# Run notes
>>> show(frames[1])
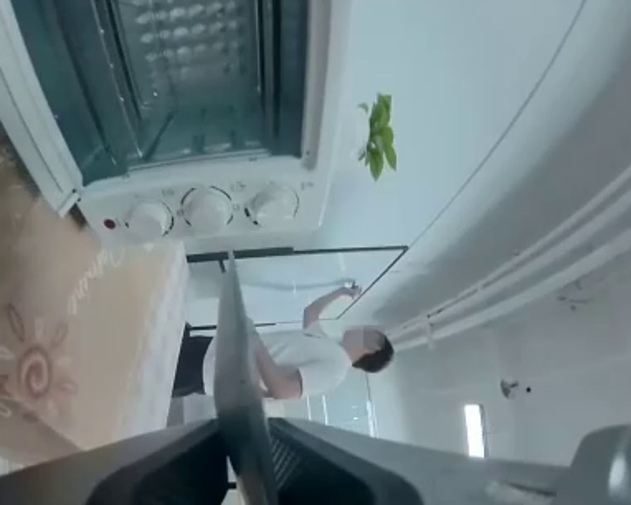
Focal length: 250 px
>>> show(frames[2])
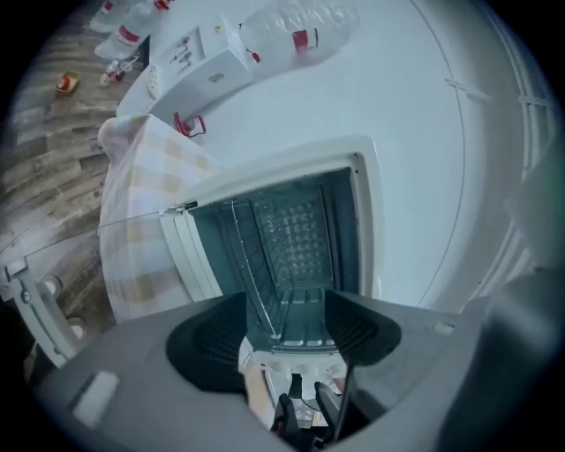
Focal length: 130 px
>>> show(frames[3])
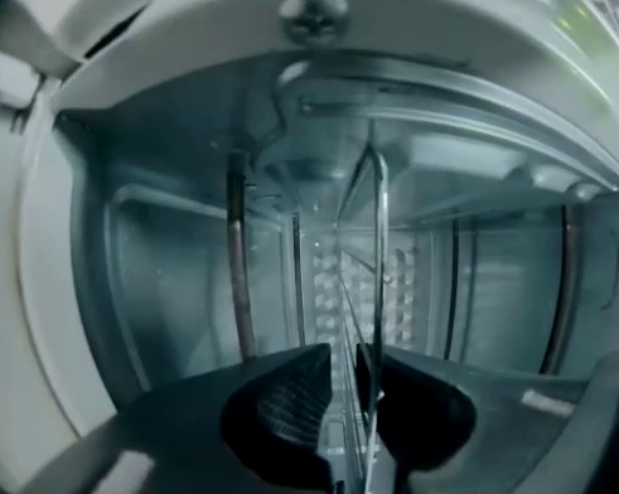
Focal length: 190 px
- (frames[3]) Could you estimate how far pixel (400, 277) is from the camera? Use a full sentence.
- Pixel (400, 277) lies at roughly 0.245 meters from the camera.
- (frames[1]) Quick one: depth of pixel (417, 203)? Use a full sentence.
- In camera coordinates, pixel (417, 203) has a depth of 1.441 meters.
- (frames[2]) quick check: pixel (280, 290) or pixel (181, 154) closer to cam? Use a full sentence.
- Weighing pixel (280, 290) against pixel (181, 154) for camera distance, the nearer is pixel (181, 154).
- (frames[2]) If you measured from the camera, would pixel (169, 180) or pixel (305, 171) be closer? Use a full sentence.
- Weighing pixel (169, 180) against pixel (305, 171) for camera distance, the nearer is pixel (305, 171).
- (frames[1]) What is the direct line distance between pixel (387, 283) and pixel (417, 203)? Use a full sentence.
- Taking depth into account, pixel (387, 283) and pixel (417, 203) are 1.162 meters apart.
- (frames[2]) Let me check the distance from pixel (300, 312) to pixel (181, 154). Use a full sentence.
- Measured in 3D, the distance from pixel (300, 312) to pixel (181, 154) is 0.446 meters.
